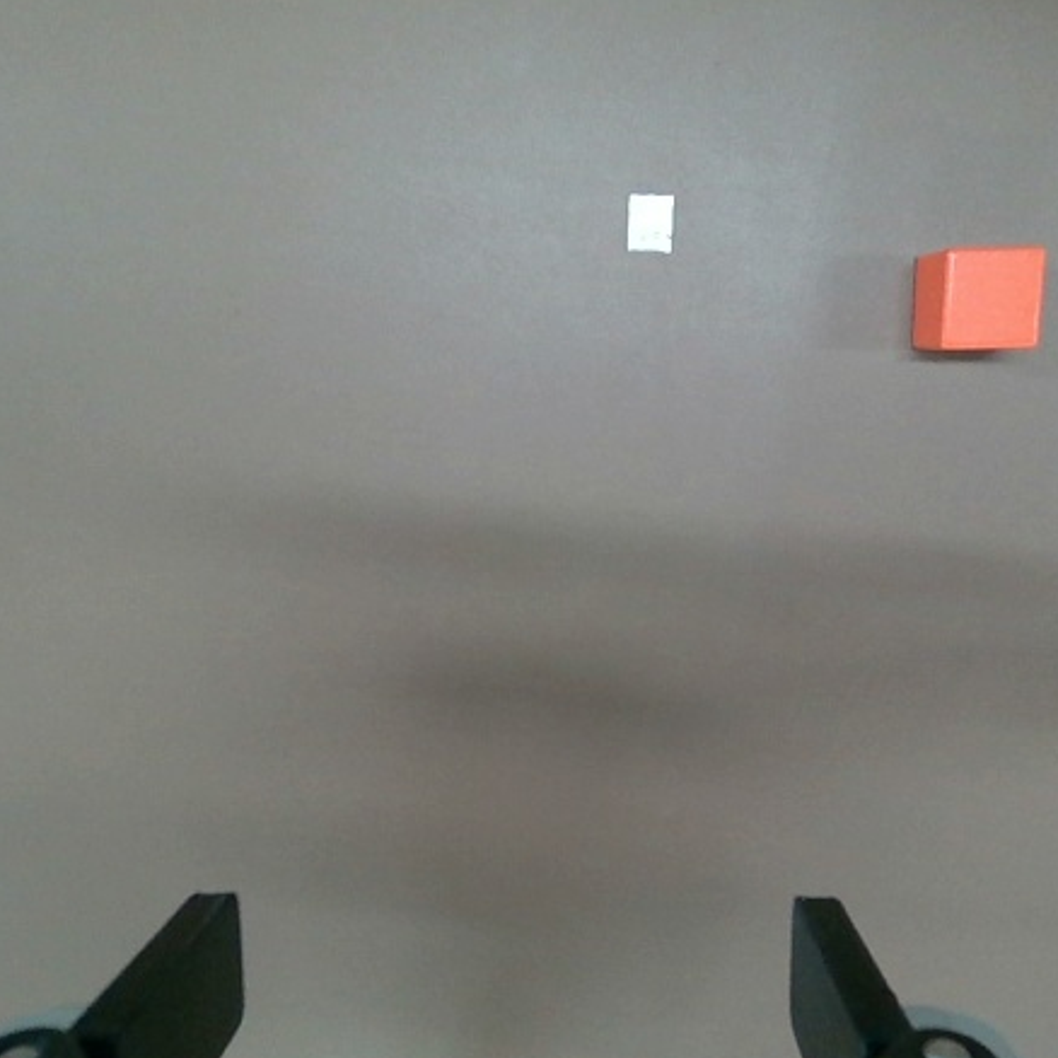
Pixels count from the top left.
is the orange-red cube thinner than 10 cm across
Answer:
Yes.
